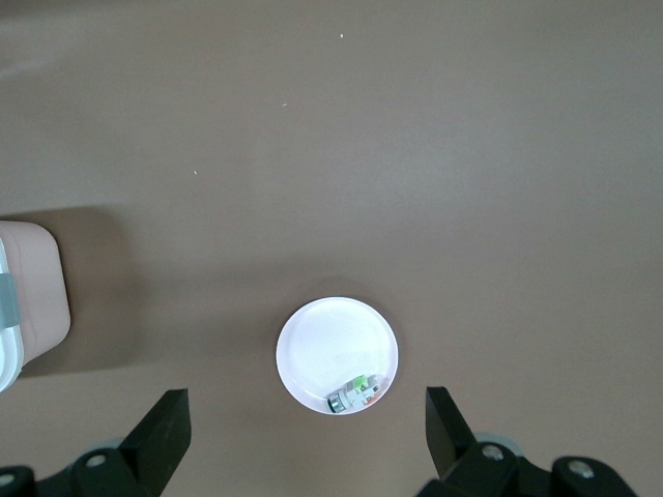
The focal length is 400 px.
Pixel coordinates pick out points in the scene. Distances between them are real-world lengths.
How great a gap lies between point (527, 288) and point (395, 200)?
0.799 ft

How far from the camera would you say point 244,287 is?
2.023ft

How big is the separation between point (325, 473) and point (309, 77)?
24.32 inches

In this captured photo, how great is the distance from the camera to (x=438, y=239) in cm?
60.4

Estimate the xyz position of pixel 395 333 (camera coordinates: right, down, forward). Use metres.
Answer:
(0.094, 0.129, 0.619)

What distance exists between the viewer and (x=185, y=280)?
61.7 cm

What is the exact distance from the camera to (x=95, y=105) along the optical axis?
0.595m

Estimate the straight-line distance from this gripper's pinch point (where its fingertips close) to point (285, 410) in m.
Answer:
0.513

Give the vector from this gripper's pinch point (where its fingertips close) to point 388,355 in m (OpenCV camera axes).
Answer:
(0.095, 0.102, 0.452)

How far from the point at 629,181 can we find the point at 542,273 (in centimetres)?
18.5

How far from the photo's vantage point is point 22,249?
0.522 meters

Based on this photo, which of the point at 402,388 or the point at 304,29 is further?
the point at 402,388

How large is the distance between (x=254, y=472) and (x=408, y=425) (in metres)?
0.261

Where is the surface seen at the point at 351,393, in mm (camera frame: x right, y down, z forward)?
(27, 217, 605)

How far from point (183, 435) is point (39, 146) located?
2.108 feet

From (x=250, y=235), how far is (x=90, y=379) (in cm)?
34.9

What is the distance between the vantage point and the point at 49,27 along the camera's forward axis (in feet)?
1.924

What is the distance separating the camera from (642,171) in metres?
0.588

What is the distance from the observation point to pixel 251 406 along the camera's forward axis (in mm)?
634

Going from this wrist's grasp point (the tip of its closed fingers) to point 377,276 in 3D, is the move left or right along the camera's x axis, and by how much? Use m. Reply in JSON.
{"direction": "right", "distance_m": 0.077}

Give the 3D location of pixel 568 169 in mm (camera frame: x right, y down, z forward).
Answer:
(348, -120, 591)

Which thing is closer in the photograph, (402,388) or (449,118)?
(449,118)

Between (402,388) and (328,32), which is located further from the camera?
(402,388)

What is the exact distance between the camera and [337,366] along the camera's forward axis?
2.027ft

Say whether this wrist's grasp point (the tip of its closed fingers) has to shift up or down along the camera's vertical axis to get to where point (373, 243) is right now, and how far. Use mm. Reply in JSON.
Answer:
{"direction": "up", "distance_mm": 69}
